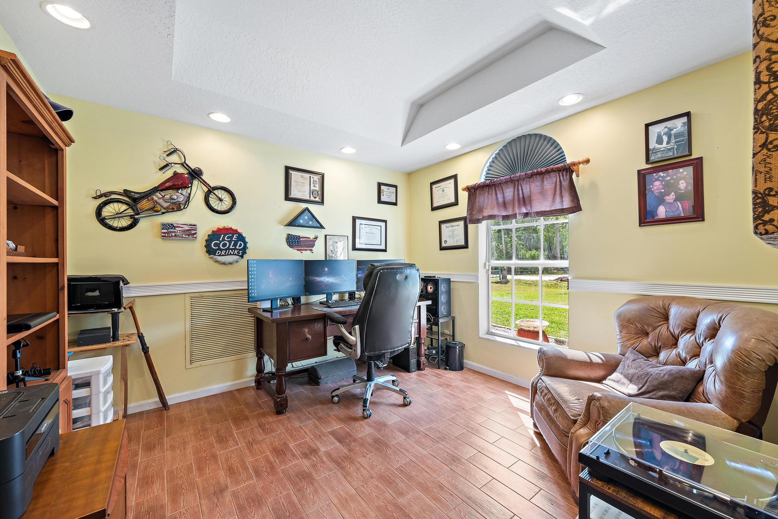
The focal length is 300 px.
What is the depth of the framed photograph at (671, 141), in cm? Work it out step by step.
Edge pixels: (689, 111), (645, 163)
True size ≈ 46.3 cm
Size in pixels = √((689 - 645)² + (163 - 111)²) = 68 px
Depth = focal length × true size / size in pixels = 300 × 46.3 / 68 = 204.3 cm
